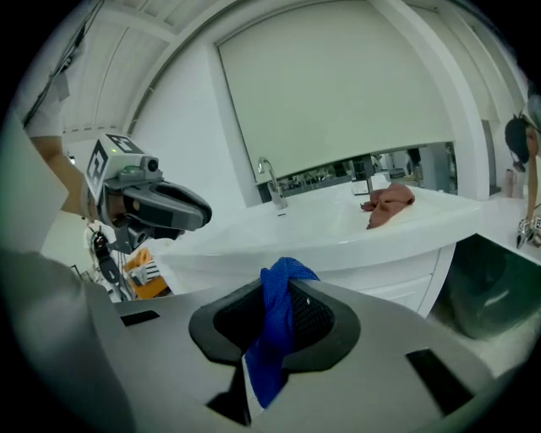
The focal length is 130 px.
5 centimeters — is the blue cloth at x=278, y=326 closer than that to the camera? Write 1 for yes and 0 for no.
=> 0
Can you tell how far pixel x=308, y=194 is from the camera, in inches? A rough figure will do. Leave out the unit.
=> 24
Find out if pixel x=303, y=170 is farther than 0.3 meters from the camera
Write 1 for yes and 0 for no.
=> 1
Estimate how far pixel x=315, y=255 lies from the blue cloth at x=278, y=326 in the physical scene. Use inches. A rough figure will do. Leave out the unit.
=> 5
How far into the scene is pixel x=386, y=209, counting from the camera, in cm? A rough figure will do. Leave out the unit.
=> 20
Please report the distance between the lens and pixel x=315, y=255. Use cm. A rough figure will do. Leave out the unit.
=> 19
